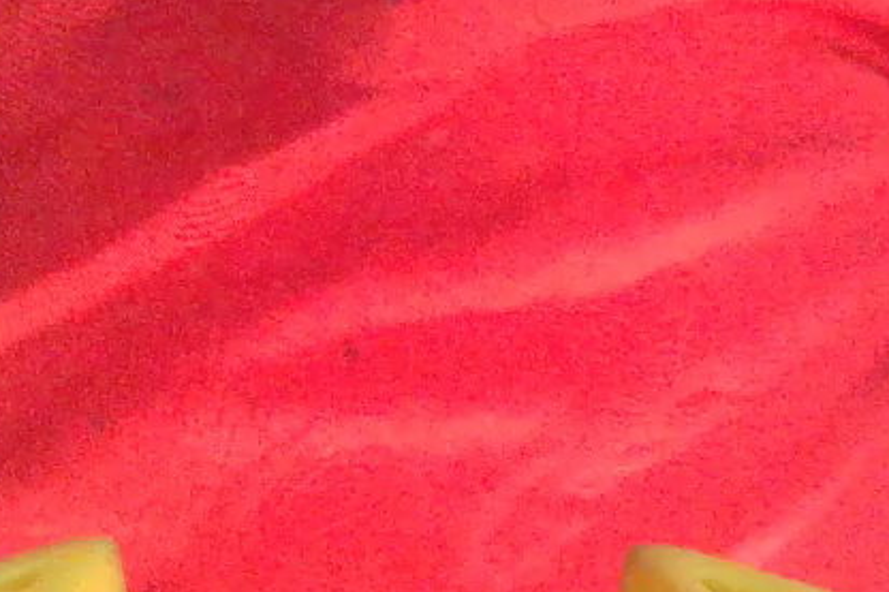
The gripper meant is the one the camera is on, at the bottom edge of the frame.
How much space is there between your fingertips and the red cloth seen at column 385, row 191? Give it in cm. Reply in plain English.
From the fingertips, the distance to the red cloth seen at column 385, row 191 comes to 9.2 cm.
